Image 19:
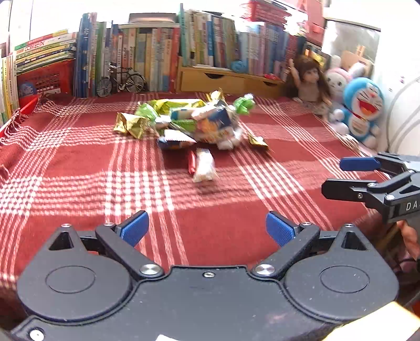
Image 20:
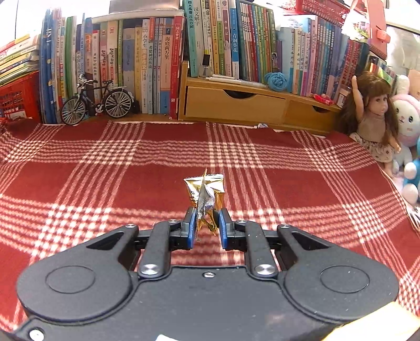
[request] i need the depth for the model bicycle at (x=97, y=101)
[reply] Around 390 mm
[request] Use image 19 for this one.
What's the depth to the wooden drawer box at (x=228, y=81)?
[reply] Around 668 mm
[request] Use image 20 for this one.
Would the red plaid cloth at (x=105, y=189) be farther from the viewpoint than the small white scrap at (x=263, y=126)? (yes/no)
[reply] No
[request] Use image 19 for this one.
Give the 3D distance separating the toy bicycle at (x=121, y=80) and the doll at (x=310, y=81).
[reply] Around 693 mm
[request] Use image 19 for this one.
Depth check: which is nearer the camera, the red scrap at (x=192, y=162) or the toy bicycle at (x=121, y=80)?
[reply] The red scrap
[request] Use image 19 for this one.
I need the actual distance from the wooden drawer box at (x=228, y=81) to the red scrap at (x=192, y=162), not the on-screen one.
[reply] Around 490 mm
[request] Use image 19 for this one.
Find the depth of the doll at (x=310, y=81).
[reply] Around 639 mm
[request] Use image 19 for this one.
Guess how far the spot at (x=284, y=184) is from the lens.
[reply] Around 302 mm
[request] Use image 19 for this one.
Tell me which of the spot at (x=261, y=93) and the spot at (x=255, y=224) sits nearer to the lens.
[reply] The spot at (x=255, y=224)
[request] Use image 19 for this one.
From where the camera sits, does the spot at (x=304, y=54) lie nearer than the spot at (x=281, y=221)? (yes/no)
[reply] No
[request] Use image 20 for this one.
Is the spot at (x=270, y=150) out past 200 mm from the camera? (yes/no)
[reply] Yes
